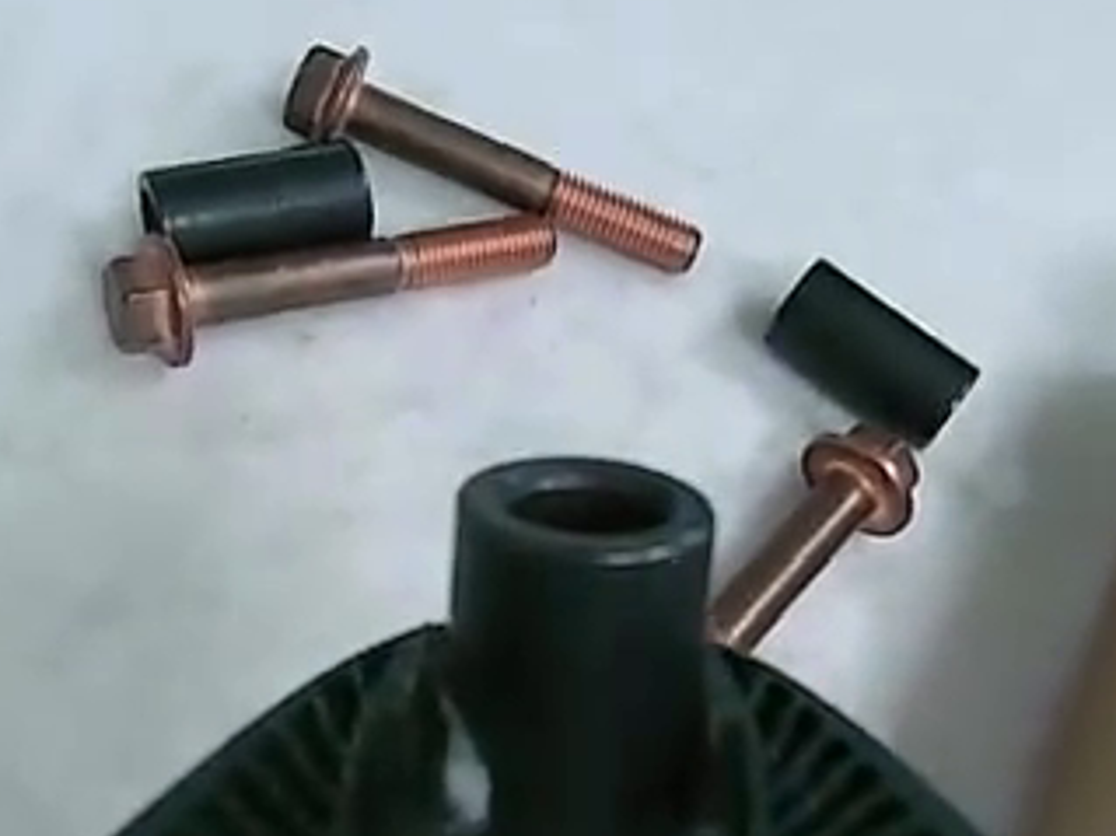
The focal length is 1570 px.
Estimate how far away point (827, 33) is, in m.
0.337
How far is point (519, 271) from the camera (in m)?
0.278
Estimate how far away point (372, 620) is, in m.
0.239
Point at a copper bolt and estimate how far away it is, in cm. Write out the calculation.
Pixel: (330, 96)
Endpoints: (294, 78), (697, 228)
Apparent size = √((697 - 294)² + (228 - 78)²) = 430 px
Real size ≈ 7.6 cm
Distance from the camera = focal length · real size / apparent size = 1570 · 7.6 / 430 = 27.7 cm
